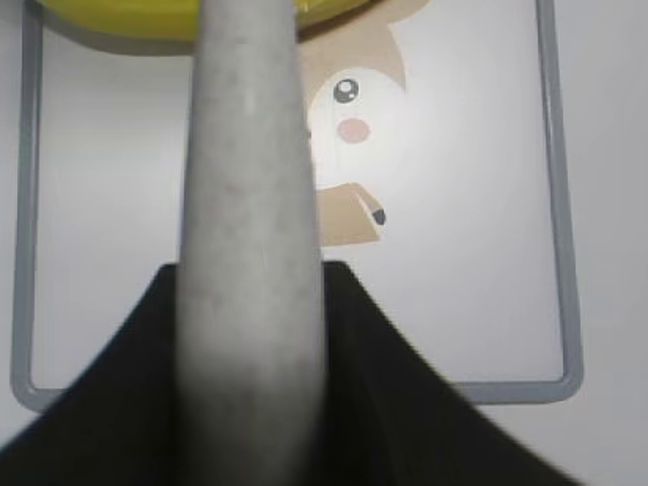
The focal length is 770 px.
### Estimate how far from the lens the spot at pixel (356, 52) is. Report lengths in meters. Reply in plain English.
0.316 m or so.

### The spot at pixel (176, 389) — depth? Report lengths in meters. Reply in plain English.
It's roughly 0.092 m from the lens.

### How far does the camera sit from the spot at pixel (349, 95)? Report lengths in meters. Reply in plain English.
Approximately 0.314 m.

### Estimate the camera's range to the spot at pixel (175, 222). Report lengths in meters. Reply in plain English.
0.305 m.

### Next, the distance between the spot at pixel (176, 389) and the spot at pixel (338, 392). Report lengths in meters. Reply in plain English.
Just about 0.019 m.

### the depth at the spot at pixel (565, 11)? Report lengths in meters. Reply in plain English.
I'd say 0.328 m.

